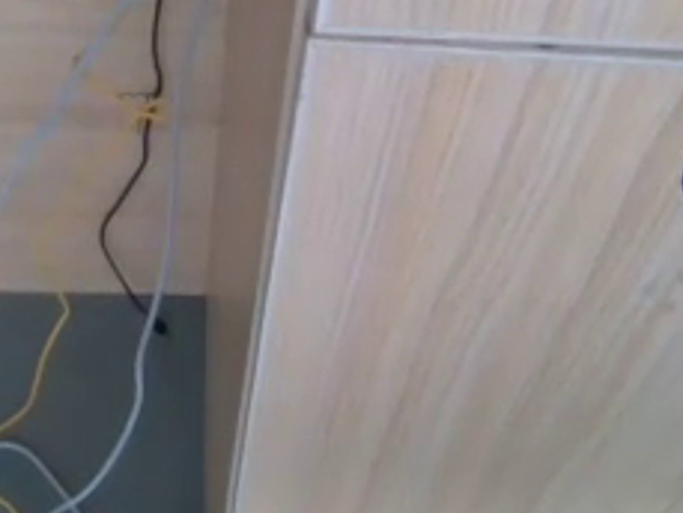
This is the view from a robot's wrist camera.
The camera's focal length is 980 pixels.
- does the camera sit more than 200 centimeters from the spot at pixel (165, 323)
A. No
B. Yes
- A
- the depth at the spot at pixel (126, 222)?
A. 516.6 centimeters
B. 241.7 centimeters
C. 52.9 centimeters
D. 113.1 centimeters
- D
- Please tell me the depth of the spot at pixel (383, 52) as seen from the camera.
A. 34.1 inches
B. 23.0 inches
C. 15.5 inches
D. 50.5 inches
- C
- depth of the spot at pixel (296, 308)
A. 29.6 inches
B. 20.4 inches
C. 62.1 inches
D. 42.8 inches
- B
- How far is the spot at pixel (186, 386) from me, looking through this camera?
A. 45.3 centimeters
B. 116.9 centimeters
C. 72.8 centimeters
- B
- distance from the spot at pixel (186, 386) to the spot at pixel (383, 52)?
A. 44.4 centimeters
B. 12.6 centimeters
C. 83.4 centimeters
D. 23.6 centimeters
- C
